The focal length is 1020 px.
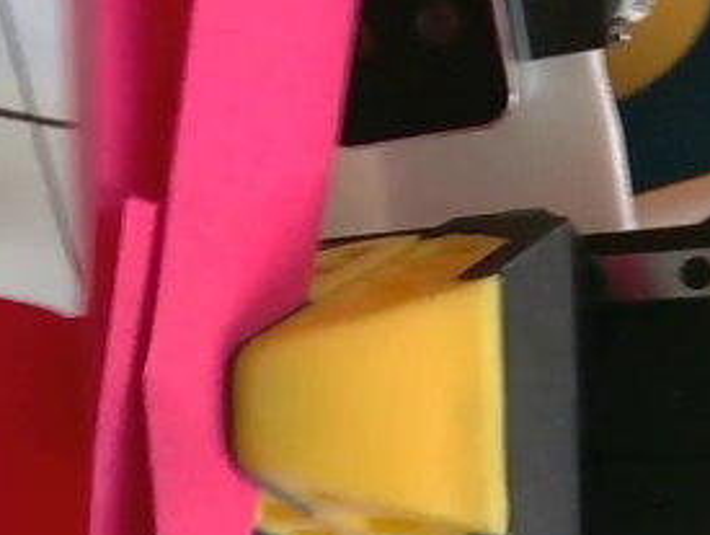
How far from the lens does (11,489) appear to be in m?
0.119

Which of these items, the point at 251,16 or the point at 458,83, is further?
the point at 458,83

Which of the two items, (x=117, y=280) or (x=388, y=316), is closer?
(x=117, y=280)

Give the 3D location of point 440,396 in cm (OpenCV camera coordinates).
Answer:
(1.1, 1.7, 13.0)

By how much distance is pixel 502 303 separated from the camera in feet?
0.450

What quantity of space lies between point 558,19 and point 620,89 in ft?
1.824

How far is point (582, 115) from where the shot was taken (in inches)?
8.39

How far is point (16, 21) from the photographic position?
1.399 feet

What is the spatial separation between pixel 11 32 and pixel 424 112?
0.274 metres

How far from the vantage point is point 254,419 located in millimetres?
124

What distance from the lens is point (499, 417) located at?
0.134 m

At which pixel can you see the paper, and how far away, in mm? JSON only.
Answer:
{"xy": [169, 301], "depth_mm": 113}

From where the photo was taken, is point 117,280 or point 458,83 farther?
point 458,83

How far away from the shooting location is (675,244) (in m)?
0.194

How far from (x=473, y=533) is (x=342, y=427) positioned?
0.024 metres

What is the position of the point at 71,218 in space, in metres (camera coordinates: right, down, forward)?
(-0.118, -0.020, 0.422)

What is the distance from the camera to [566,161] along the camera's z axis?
216 millimetres

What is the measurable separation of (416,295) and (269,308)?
19 mm
